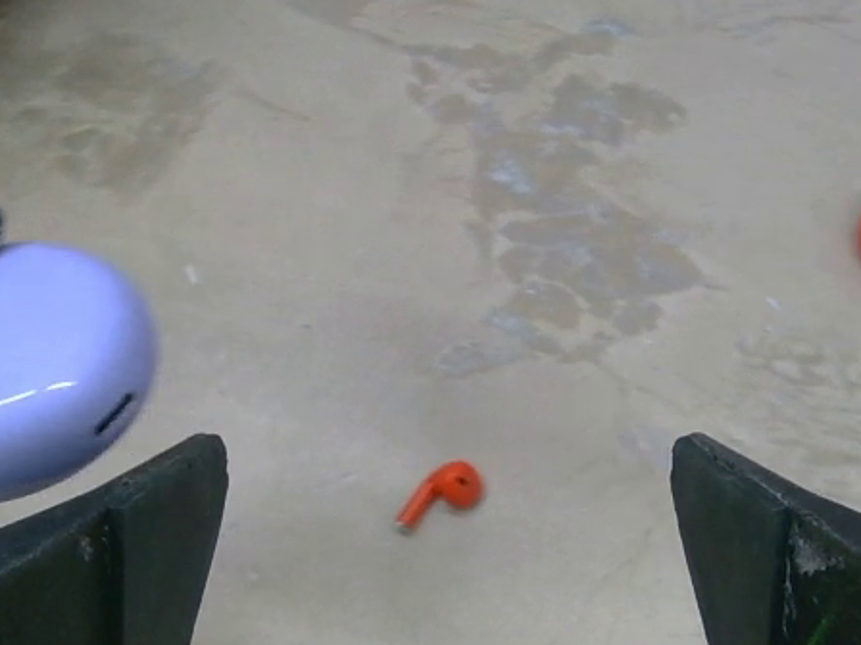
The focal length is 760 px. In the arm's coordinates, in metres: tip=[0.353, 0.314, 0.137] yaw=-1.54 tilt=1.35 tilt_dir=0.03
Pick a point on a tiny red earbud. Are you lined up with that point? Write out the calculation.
Tiny red earbud: pixel (454, 482)
Going straight down, the gripper lands at: (449, 574)
Offset right in the picture ≈ 0.002 m
Offset up in the picture ≈ 0.029 m
Picture right, in the arm's axes = (cos(yaw), sin(yaw)) = (cos(-1.54), sin(-1.54)) = (0.031, -1.000)
Picture up, in the arm's axes = (-sin(yaw), cos(yaw)) = (1.000, 0.031)
Move = offset right · picture right + offset up · picture up = 0.002 · (0.031, -1.000) + 0.029 · (1.000, 0.031) = (0.029, -0.001) m
New position = tip + move = (0.353, 0.314) + (0.029, -0.001) = (0.382, 0.313) m
Length of the move = √(0.029² + (-0.001)²) = 0.029 m
Lined up (within 0.02 m)? 0.029 ≥ 0.02, so no
